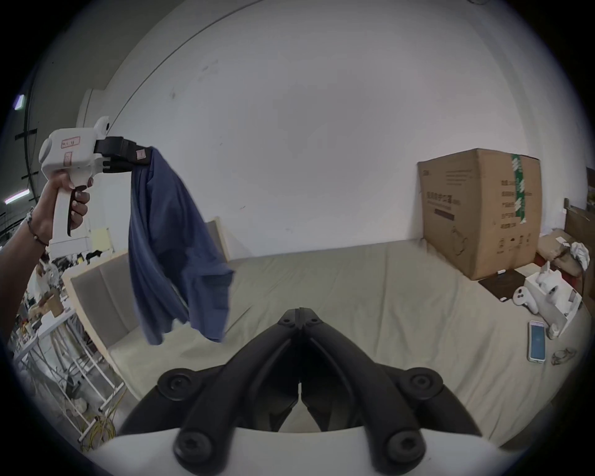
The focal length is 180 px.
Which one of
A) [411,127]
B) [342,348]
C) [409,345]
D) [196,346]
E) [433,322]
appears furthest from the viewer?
[411,127]

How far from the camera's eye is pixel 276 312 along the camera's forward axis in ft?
2.039

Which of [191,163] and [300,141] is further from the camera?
[191,163]

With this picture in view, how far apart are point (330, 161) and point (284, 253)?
2.375 ft

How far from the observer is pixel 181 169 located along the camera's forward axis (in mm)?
1348

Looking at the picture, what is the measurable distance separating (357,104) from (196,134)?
51.93 inches

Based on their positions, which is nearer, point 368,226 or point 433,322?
point 433,322

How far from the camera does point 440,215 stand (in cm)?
72.8

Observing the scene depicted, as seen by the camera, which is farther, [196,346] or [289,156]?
[289,156]

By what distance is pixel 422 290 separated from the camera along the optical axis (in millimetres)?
524

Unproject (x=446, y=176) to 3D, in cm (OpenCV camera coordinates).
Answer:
(70.1, -29.0, 59.6)

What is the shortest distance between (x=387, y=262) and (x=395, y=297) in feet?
0.993

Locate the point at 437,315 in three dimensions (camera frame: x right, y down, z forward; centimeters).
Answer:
(42.7, 23.5, 38.9)

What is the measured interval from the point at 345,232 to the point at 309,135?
692 mm

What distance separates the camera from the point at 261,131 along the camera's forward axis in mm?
1091

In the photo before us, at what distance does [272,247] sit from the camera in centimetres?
132.4

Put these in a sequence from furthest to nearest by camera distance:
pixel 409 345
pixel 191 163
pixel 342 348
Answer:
pixel 191 163 > pixel 409 345 > pixel 342 348

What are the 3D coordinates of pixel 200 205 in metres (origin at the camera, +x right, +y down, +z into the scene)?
(-0.865, -0.291, 1.396)

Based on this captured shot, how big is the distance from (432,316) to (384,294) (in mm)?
206

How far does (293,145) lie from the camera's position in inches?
42.19

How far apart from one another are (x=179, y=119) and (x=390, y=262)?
211.2cm

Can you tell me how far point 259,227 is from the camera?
1306 millimetres

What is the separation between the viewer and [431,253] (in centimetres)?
77.1
